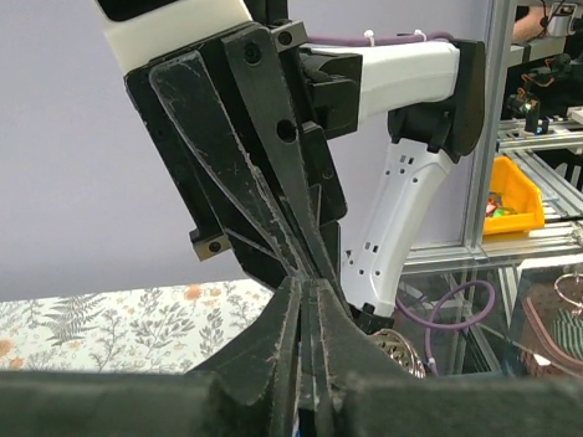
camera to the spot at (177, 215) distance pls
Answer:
82.8cm, roughly.
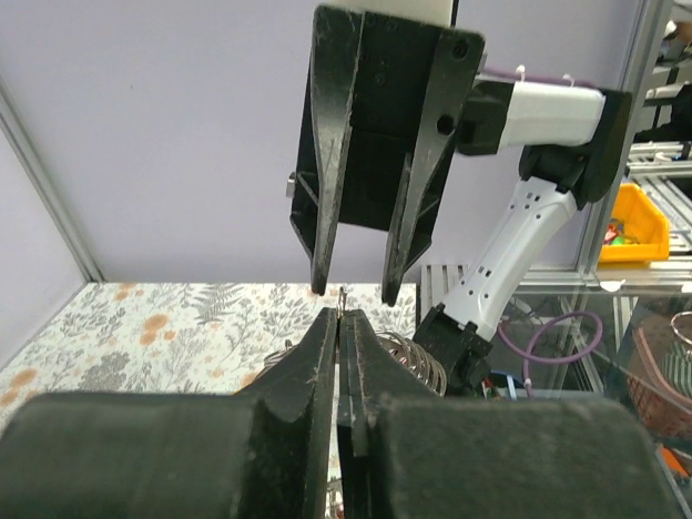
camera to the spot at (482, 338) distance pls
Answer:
49.1cm, roughly.
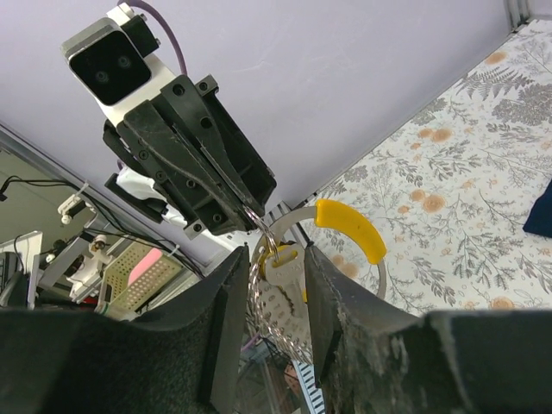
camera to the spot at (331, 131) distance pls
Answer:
83.4cm, roughly.
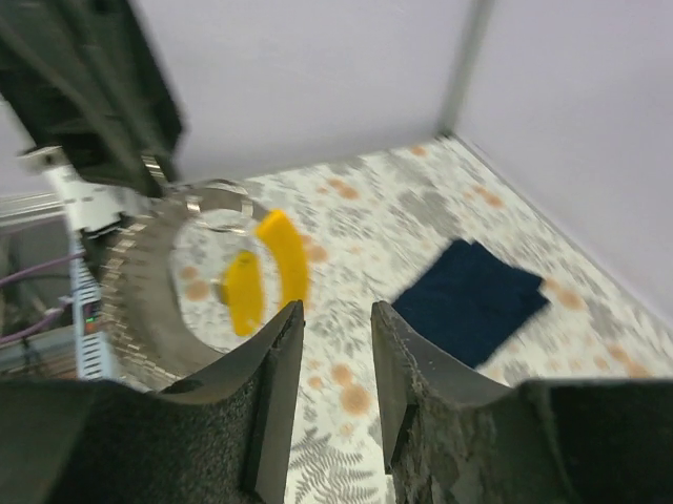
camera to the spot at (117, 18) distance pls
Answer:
16.7cm, roughly.
